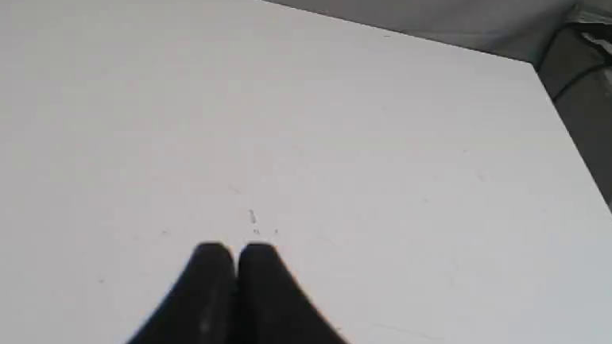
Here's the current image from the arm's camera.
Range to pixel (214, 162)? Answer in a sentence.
Pixel (214, 162) appears at a camera distance of 459 millimetres.
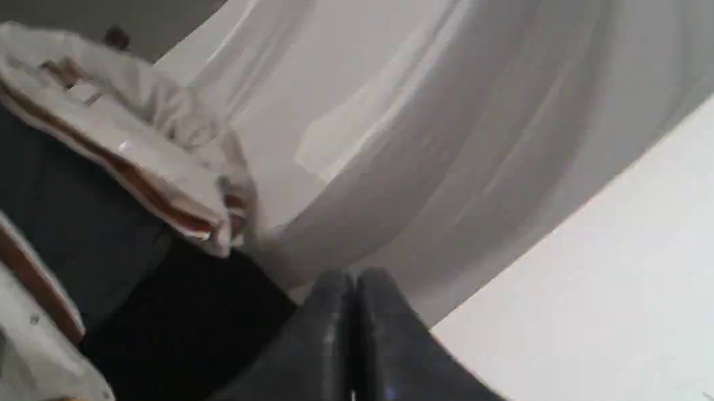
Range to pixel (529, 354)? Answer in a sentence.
Pixel (529, 354) appears at a camera distance of 599 millimetres.
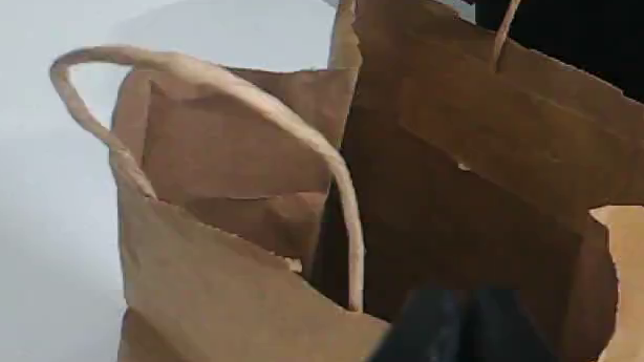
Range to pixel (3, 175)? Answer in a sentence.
Pixel (3, 175) appears at a camera distance of 695 millimetres.
